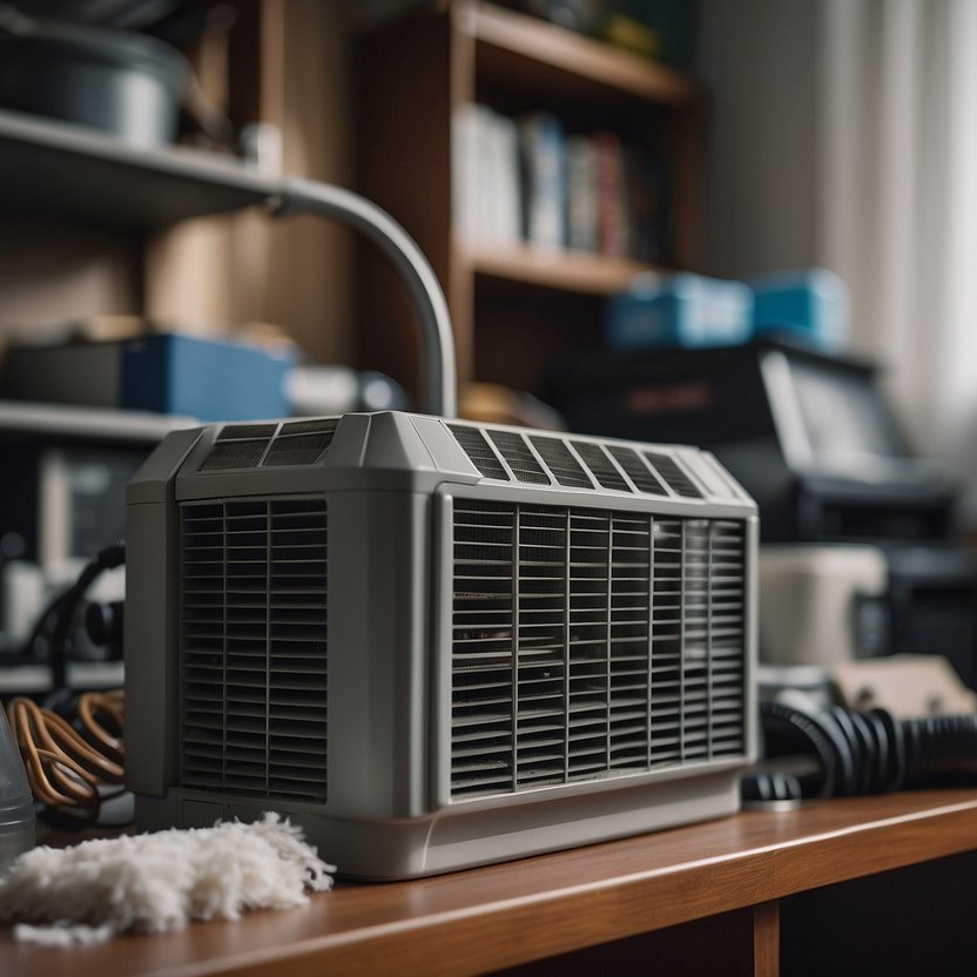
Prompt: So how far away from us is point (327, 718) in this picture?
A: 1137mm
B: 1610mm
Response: A

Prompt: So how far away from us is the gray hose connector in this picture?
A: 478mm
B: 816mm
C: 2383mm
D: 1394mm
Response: D

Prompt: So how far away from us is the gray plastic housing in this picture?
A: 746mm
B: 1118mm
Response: B

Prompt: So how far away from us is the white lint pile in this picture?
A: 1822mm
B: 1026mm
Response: B

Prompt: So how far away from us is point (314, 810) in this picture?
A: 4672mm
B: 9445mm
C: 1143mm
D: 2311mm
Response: C

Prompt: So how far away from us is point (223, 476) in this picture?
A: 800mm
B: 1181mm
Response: B

